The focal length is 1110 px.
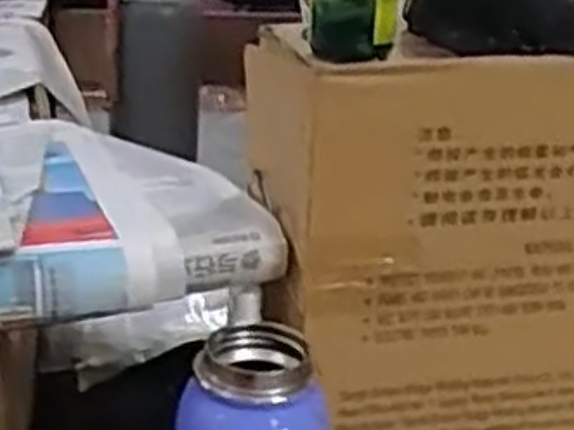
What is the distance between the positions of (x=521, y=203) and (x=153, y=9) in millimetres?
500

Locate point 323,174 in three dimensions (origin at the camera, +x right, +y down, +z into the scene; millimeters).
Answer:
(18, -20, 555)

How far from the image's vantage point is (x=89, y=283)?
1.818 feet

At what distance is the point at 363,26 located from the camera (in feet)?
1.768

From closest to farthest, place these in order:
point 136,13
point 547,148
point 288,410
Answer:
point 288,410 < point 547,148 < point 136,13

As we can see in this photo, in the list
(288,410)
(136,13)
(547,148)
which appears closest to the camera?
(288,410)

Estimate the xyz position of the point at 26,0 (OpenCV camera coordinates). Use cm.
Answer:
(-31.7, -26.1, 135.3)

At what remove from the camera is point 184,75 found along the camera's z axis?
1.058 metres

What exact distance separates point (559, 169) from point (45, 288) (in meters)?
0.274

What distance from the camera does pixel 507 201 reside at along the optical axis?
0.592m

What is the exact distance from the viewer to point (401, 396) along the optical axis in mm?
619

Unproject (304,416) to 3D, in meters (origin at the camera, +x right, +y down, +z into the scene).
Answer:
(0.008, 0.095, 0.526)

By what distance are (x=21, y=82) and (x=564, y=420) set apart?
55.7cm

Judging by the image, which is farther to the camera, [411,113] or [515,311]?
[515,311]

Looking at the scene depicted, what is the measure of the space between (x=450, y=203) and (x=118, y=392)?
272mm

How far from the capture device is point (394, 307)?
596 millimetres

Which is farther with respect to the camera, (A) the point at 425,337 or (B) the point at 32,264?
(A) the point at 425,337

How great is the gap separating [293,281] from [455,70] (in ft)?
0.483

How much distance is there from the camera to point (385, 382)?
0.612m

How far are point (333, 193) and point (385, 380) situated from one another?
0.117 m

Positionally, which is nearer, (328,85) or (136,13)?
(328,85)

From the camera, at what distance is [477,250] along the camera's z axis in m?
0.599

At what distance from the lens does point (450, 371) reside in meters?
0.623
